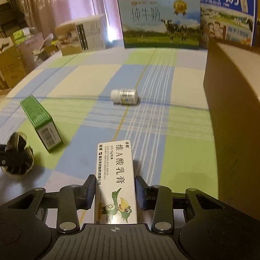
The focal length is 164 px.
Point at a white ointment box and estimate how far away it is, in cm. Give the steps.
Location: (115, 181)
Opposite edges: (97, 182), (134, 181)
Apparent span = sqrt((134 - 97)^2 + (182 - 181)^2) = 37 px
Actual span ≈ 3.1 cm
Depth = focal length * actual span / apparent span = 164 * 3.1 / 37 = 13.7 cm
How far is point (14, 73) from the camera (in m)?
1.035
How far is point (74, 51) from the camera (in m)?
0.553
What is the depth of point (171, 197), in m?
0.081
